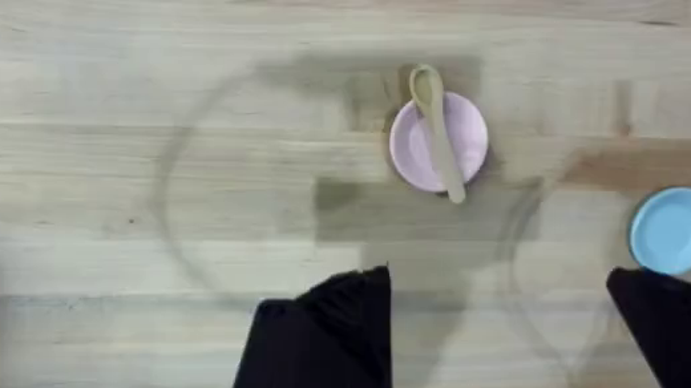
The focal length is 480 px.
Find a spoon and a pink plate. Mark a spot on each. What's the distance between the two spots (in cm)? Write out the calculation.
Spoon: at (436, 129), depth ≈ 38.8 cm
Pink plate: at (464, 130), depth ≈ 39.1 cm
Difference across the image ≈ 2.3 cm
Depth difference = 39.1 − 38.8 = 0.3 cm
Straight-line distance = √(difference across the image² + depth difference²) = √(2.3² + 0.3²) = 2.3 cm
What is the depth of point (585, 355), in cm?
46.1
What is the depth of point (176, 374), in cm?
42.6
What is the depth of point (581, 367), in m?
0.463
